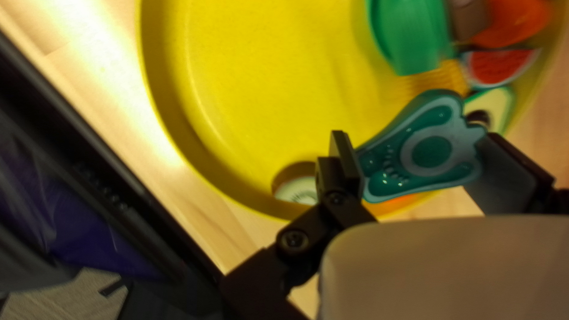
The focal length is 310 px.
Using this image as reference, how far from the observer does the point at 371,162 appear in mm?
147

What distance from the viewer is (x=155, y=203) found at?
0.811ft

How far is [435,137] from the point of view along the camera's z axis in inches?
5.40

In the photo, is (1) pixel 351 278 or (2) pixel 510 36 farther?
(2) pixel 510 36

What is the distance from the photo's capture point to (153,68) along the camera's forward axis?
176mm

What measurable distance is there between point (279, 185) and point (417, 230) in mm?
157

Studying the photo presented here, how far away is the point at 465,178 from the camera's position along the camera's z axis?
14.7 centimetres

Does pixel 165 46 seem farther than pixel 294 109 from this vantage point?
No

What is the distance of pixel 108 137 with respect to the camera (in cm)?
21.5

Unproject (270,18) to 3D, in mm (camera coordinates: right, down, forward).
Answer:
(-7, -83, 186)

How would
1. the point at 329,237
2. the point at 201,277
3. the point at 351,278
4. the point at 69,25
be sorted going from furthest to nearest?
the point at 201,277 → the point at 69,25 → the point at 329,237 → the point at 351,278

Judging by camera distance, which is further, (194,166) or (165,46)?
(194,166)

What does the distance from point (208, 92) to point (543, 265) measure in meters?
0.184

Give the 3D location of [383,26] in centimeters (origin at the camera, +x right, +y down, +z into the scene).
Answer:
(5.8, -7.6, 18.0)

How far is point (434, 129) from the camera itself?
13.5 cm

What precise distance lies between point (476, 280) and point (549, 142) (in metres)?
0.280

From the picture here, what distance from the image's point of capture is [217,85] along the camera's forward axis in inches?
7.97

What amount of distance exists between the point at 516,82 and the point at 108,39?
26.5cm

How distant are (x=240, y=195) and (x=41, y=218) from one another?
18.4 centimetres

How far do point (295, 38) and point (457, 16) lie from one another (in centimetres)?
9.1

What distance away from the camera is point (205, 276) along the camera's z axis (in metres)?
0.296

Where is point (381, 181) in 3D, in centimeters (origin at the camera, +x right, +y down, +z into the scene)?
(4.8, 1.1, 15.1)

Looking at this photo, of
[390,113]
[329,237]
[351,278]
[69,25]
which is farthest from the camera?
[390,113]
